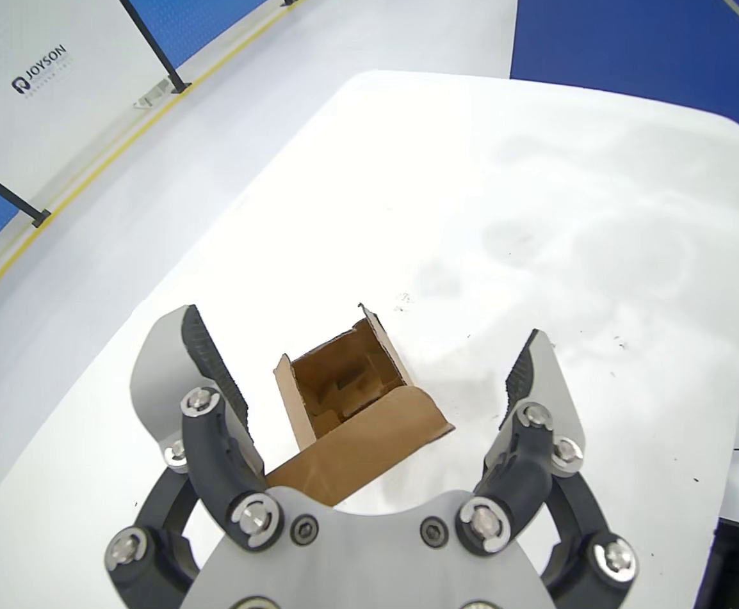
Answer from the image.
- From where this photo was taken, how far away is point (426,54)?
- About 1808mm from the camera.
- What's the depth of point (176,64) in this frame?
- Depth: 2249mm.
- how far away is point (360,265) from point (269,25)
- Roughly 3449mm.
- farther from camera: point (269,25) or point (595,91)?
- point (269,25)
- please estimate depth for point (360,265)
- It's roughly 348mm from the lens.
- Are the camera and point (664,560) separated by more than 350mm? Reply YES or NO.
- NO
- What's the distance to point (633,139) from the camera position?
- Maybe 351mm.
